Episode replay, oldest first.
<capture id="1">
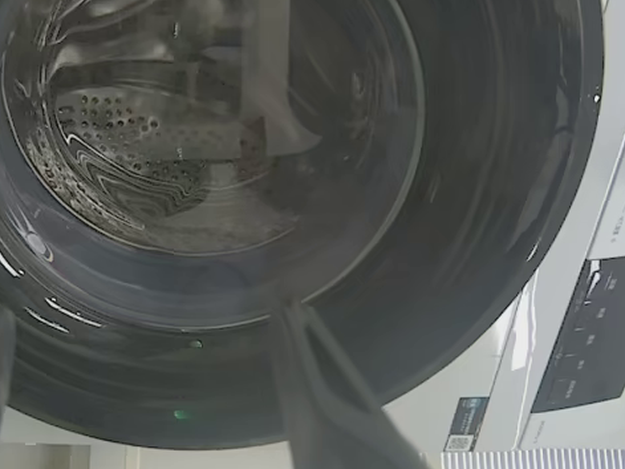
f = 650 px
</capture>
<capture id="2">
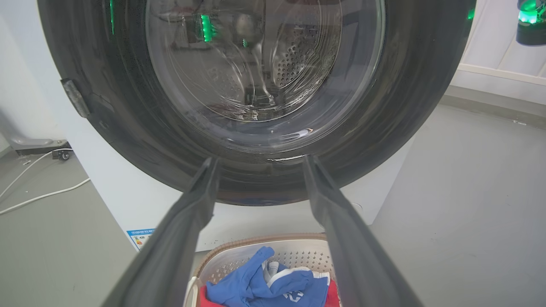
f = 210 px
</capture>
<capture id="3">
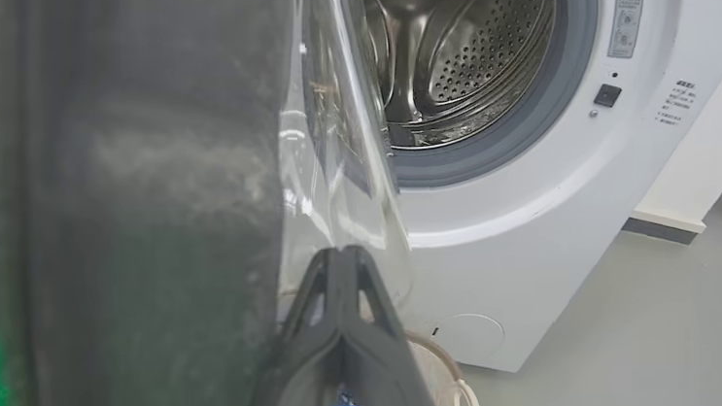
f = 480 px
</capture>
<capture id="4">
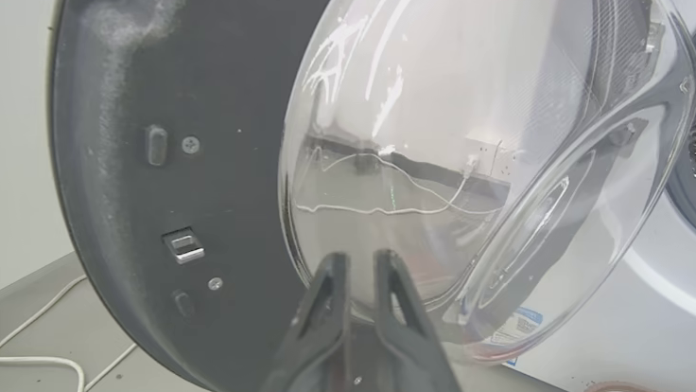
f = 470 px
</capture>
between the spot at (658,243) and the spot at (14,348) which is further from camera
The spot at (14,348).
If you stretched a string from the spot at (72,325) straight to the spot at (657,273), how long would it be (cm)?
95.5 centimeters.
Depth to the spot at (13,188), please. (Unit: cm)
81.6 centimeters.
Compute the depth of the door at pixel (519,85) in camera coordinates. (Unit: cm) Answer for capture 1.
41.5 centimeters.
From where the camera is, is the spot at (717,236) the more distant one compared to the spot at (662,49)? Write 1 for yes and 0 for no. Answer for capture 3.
1
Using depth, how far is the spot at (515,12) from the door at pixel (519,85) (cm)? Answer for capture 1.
4.1 centimeters.
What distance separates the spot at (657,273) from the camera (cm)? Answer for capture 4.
53.1 centimeters.
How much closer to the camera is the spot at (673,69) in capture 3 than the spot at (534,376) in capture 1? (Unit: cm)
11.1 centimeters.
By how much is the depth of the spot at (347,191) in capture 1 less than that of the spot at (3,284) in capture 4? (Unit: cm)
36.6 centimeters.
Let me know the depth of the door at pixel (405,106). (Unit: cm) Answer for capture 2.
30.5 centimeters.
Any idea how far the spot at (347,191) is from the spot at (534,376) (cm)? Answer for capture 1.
24.0 centimeters.
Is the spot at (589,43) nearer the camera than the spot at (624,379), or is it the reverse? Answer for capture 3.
The spot at (589,43).
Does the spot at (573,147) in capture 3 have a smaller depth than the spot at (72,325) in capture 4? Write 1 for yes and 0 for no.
1
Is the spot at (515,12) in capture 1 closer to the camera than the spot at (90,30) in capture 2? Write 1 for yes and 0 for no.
0
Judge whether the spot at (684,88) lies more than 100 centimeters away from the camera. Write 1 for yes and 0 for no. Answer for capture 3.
0
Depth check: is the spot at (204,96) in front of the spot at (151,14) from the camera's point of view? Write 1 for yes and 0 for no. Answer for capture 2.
0
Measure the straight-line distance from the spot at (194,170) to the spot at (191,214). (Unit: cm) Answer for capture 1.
3.7 centimeters.
